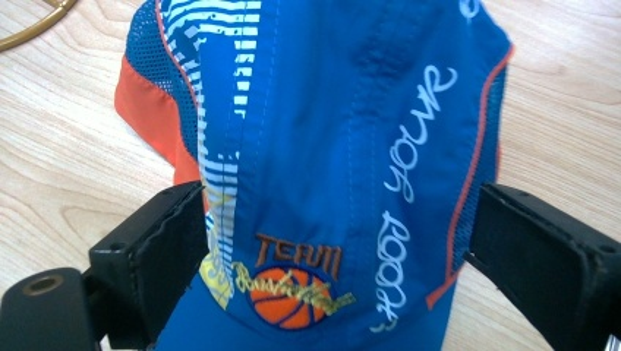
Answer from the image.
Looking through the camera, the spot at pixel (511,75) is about 21 cm away.
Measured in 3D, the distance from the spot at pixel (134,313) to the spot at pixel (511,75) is 24 cm.
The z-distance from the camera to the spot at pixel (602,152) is 19 cm.
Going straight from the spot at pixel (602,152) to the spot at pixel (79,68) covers 33 cm.
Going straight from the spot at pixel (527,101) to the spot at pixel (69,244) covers 28 cm.
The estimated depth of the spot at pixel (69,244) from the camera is 17 cm.
